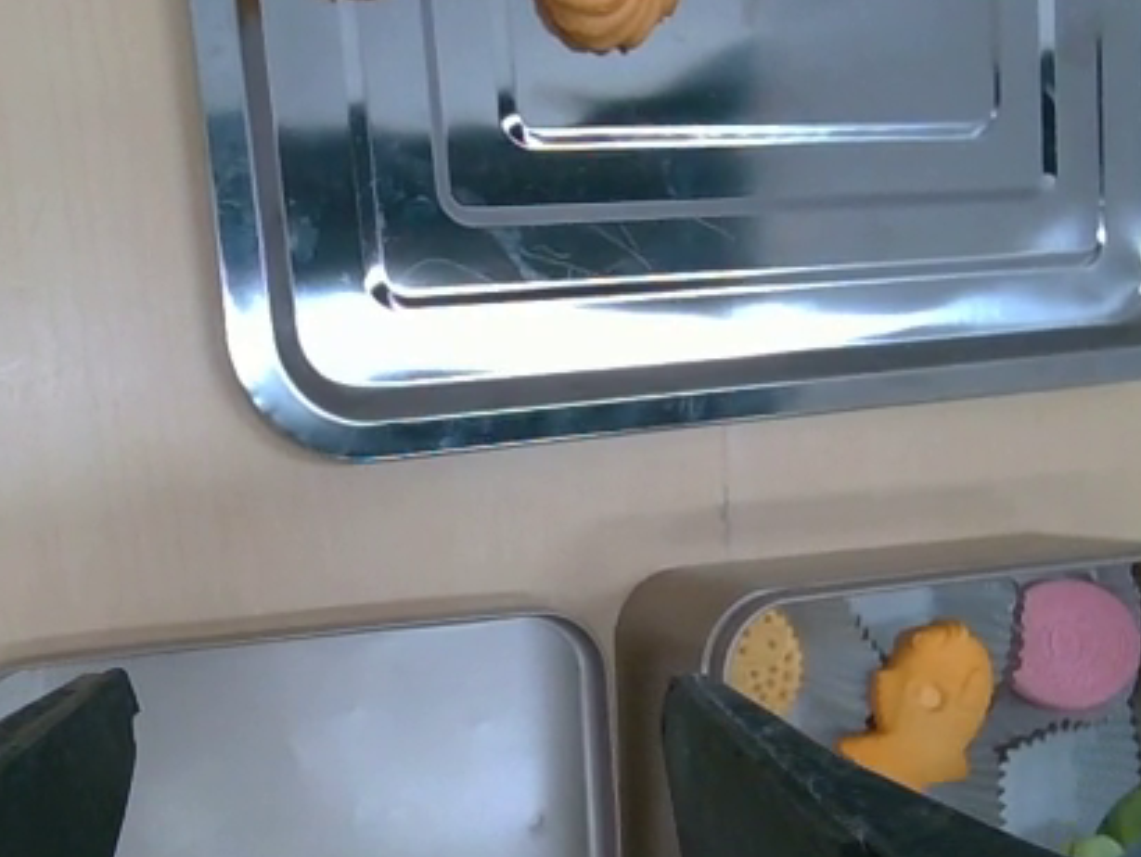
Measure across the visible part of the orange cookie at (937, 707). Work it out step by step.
Actual size ≈ 3.5 cm
Endpoints: (874, 676), (978, 728)
Size in the image = sqrt((978 - 874)^2 + (728 - 676)^2) = 116 px
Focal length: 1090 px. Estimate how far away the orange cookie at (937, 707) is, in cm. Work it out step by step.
Distance from the camera = focal length * actual size / size in the image = 1090 * 3.5 / 116 = 32.9 cm
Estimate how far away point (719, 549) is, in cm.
34.6
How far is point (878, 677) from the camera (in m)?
0.330
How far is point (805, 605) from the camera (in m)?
0.335
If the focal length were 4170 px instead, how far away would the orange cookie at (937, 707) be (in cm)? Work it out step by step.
Distance from the camera = focal length * actual size / size in the image = 4170 * 3.5 / 116 = 125.8 cm
